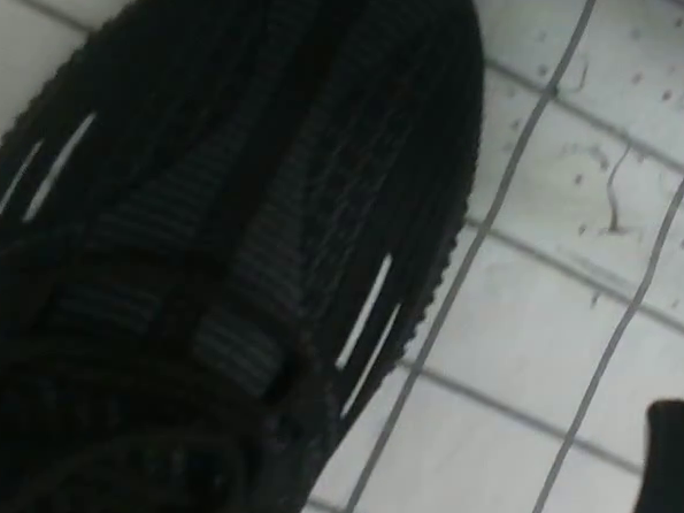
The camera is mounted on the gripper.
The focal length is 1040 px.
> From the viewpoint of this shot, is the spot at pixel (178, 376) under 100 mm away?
No
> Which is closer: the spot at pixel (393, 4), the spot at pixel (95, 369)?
The spot at pixel (95, 369)
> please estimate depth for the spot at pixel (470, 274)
275 mm
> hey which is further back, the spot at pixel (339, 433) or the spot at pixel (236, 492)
The spot at pixel (339, 433)
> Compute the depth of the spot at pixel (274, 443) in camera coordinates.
204 mm
